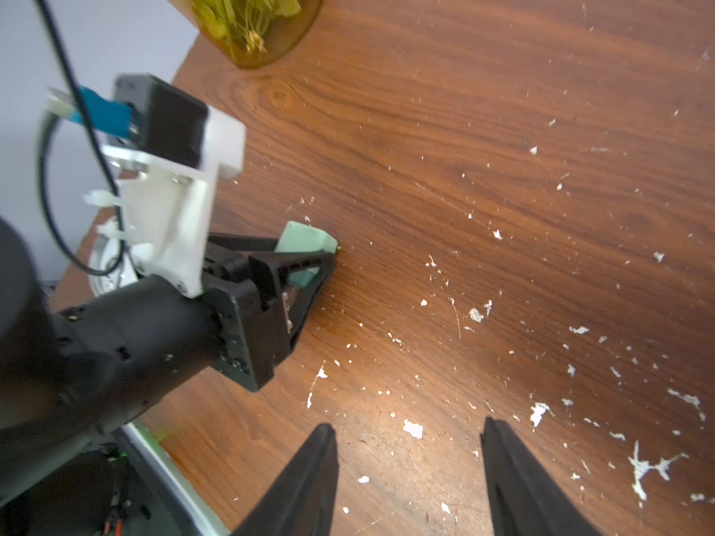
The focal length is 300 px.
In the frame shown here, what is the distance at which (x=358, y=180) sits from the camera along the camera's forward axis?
0.968 ft

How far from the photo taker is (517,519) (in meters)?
0.063

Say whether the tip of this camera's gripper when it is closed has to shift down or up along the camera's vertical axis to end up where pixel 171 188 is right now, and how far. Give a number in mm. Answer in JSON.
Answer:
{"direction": "up", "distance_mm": 89}

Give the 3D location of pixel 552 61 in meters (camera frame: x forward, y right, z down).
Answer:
(0.240, 0.169, -0.168)

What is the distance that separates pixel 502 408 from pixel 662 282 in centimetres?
12.8

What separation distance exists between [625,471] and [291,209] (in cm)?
32.3

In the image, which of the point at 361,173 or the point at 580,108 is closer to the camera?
the point at 580,108

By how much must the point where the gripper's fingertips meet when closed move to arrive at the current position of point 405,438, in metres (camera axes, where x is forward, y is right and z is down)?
(0.119, 0.022, 0.063)

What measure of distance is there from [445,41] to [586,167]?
0.189 meters

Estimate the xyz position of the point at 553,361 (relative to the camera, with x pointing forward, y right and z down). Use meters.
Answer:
(0.184, 0.131, 0.058)

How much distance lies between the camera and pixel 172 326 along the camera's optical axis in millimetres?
172

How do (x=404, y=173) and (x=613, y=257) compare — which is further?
(x=404, y=173)

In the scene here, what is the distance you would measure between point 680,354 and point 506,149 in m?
0.178

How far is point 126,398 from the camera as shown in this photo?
0.517 feet

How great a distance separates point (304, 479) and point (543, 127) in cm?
27.4

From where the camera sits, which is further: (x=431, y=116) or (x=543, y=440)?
(x=431, y=116)

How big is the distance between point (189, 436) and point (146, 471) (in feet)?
0.156

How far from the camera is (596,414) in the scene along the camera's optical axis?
16.6 centimetres

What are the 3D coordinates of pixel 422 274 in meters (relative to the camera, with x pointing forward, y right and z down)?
(0.240, 0.055, 0.005)

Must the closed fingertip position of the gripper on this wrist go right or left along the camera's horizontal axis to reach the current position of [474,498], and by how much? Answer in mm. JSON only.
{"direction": "right", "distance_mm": 62}

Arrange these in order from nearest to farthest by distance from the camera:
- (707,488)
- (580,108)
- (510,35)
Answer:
(707,488) → (580,108) → (510,35)

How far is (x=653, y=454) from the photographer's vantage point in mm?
150

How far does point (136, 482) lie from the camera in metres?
0.298

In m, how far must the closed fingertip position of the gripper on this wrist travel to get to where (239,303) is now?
0.113

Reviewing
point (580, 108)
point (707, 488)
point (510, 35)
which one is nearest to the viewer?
point (707, 488)

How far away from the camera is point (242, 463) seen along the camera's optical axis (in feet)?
0.869

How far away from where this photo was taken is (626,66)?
21.2 cm
